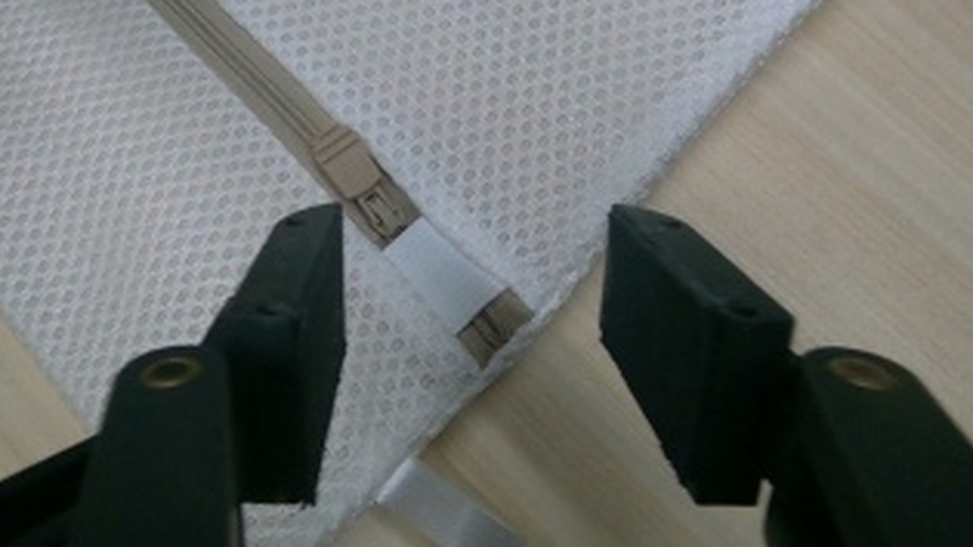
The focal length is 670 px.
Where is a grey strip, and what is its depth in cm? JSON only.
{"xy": [455, 530], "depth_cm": 13.8}
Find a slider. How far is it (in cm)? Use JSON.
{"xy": [362, 174], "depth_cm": 15.4}
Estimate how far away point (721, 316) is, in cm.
7.2
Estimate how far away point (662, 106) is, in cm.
15.2
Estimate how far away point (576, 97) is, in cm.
15.6
